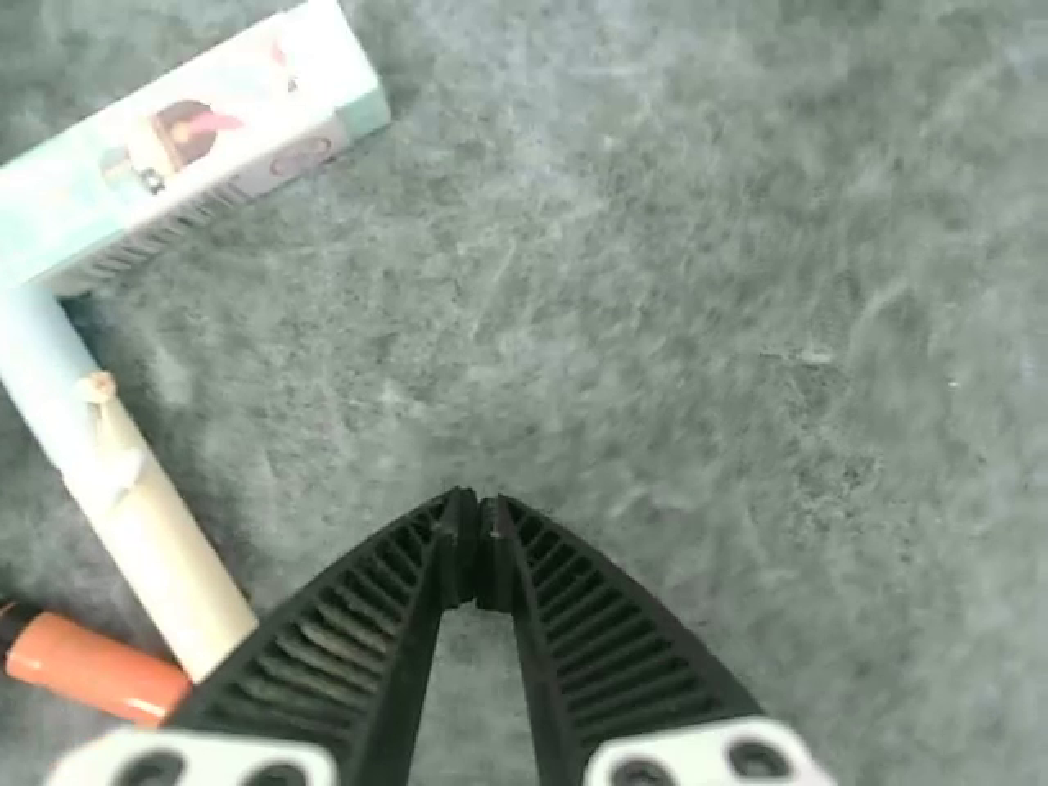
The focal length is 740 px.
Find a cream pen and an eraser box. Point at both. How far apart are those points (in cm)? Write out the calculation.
Cream pen: at (156, 539), depth ≈ 10.8 cm
Eraser box: at (182, 148), depth ≈ 10.2 cm
Offset in the image plane ≈ 5.5 cm
Depth offset = 10.8 - 10.2 = 0.6 cm
Total distance = sqrt(offset in the image plane^2 + depth offset^2) = sqrt(5.5^2 + 0.6^2) = 5.5 cm
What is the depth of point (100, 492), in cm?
10.7
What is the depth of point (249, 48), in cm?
10.1
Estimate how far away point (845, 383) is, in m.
0.118
